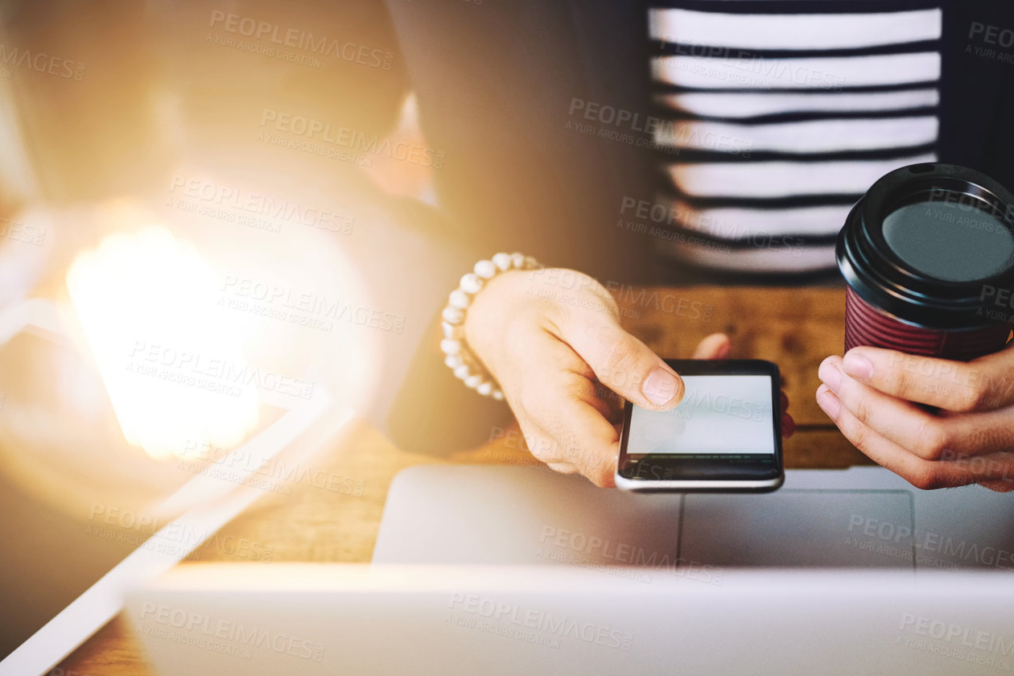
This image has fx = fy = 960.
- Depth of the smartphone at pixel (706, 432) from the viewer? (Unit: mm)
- The smartphone at pixel (706, 432) lies at roughly 399 millimetres from the camera.
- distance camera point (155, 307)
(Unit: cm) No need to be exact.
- Along the camera's viewing axis, point (155, 307) is 55 centimetres out.
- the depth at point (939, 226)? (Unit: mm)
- From the lens, point (939, 226) is about 327 millimetres away.
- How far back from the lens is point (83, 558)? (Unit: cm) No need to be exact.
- Along the camera's viewing axis, point (83, 558) is 46 centimetres out.
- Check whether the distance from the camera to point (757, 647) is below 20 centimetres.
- no
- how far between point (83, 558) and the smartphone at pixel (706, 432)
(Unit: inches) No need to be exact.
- The distance of point (83, 558) from the smartphone at pixel (706, 432) is about 12 inches.
